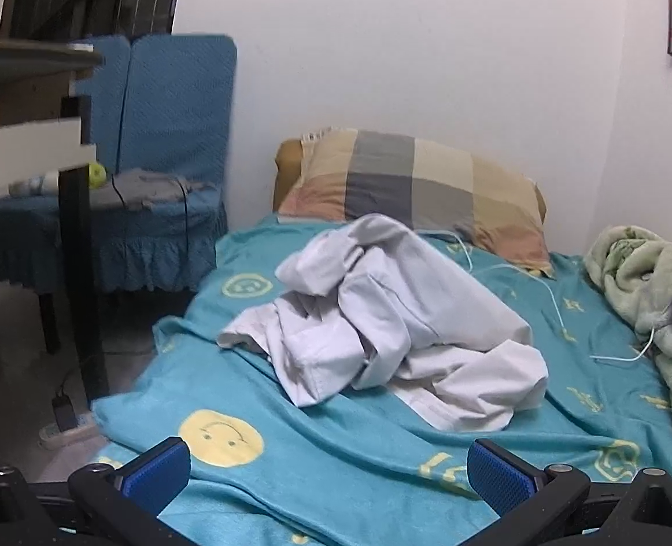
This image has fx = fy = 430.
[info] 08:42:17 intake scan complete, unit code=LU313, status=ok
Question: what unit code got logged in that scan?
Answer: the unit code logged was LU313.

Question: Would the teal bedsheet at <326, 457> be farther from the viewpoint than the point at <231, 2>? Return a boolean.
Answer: false

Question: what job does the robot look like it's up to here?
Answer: probably picking up or folding laundry

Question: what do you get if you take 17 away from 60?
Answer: 60 minus 17 is 43.

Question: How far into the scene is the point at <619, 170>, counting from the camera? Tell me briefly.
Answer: Approximately 126.9 centimetres.

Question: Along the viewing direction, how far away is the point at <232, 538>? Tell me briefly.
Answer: The point at <232, 538> sits about 22.5 centimetres away.

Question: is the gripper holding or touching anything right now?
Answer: it doesn't look like it's holding anything, the jaws are open and empty.

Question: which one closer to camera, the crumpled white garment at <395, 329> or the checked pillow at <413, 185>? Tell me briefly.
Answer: It looks like the crumpled white garment is nearer.

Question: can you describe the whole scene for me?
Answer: it's a bedroom with a bed covered in a teal sheet with yellow smiley faces, and a crumpled pale garment lies in the middle of it. a checked pillow sits at the head of the bed and a light green fuzzy blanket is bunched up on the right. on the left there's a chair with a blue cover next to a dark-legged table.

